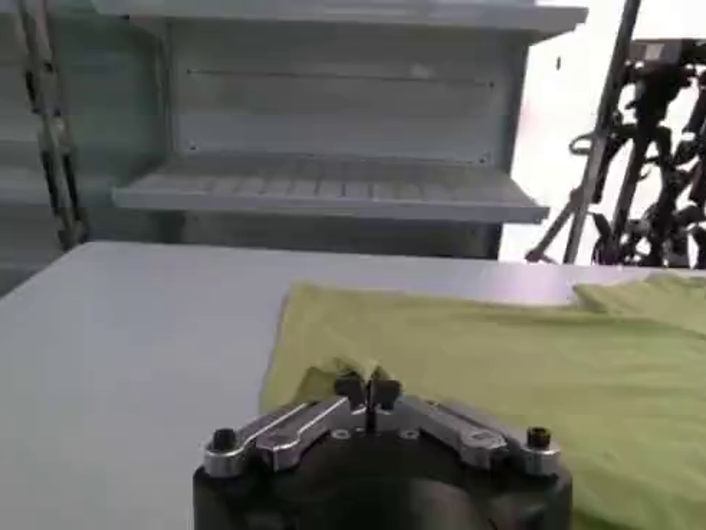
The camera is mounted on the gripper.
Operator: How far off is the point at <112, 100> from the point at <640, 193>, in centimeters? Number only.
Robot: 124.2
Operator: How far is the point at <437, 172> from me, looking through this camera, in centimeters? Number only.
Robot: 120.6
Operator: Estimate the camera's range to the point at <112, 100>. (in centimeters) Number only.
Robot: 98.1
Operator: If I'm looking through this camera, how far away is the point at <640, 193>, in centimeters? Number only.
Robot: 118.7
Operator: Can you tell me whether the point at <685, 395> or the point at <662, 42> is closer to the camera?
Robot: point at <685, 395>
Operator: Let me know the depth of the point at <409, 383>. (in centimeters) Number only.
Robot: 34.5
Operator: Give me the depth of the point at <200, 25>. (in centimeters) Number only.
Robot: 117.2
